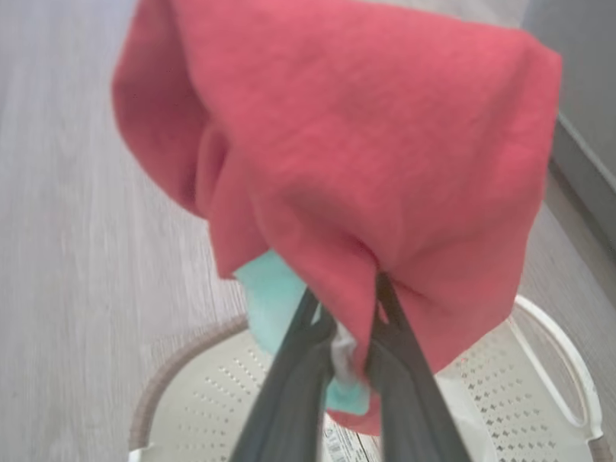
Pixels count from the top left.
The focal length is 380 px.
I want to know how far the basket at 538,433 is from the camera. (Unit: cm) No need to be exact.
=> 27 centimeters.
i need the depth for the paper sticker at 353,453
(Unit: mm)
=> 355 millimeters.
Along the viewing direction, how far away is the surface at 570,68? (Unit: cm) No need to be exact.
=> 37 centimeters.
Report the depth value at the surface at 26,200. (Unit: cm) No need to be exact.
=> 55 centimeters.
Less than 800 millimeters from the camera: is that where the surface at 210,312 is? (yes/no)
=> Yes.
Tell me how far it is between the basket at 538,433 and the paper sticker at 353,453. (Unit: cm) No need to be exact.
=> 17 centimeters.
